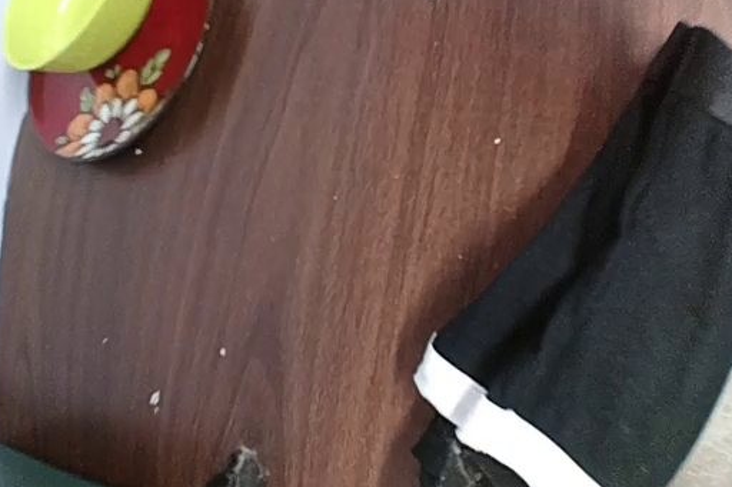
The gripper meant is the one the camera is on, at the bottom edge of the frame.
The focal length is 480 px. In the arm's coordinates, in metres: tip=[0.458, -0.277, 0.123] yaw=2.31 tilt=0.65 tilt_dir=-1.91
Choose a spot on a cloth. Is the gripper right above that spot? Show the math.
Cloth: pixel (584, 370)
Going straight down, the gripper lands at: (427, 394)
Error right in the picture ≈ 0.058 m
Error up in the picture ≈ 0.010 m
Picture right, in the arm's axes = (cos(yaw), sin(yaw)) = (cos(2.31), sin(2.31)) = (-0.674, 0.739)
Picture up, in the arm's axes = (-sin(yaw), cos(yaw)) = (-0.739, -0.674)
Move = error right × picture right + error up × picture up = 0.058 × (-0.674, 0.739) + 0.010 × (-0.739, -0.674) = (-0.046, 0.036) m
New position = tip + move = (0.458, -0.277) + (-0.046, 0.036) = (0.412, -0.241) m
Distance to move = √((-0.046)² + 0.036²) = 0.058 m
Lined up (within 0.02 m)? 0.058 ≥ 0.02, so no
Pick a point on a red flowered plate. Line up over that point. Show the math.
Red flowered plate: pixel (89, 113)
Going straight down, the gripper lands at: (427, 394)
Error right in the picture ≈ -0.201 m
Error up in the picture ≈ 0.144 m
Picture right, in the arm's axes = (cos(yaw), sin(yaw)) = (cos(2.31), sin(2.31)) = (-0.674, 0.739)
Picture up, in the arm's axes = (-sin(yaw), cos(yaw)) = (-0.739, -0.674)
Move = error right × picture right + error up × picture up = -0.201 × (-0.674, 0.739) + 0.144 × (-0.739, -0.674) = (0.029, -0.246) m
New position = tip + move = (0.458, -0.277) + (0.029, -0.246) = (0.487, -0.523) m
Distance to move = √(0.029² + (-0.246)²) = 0.248 m
Already lined up (within 0.02 m)? 0.248 ≥ 0.02, so no
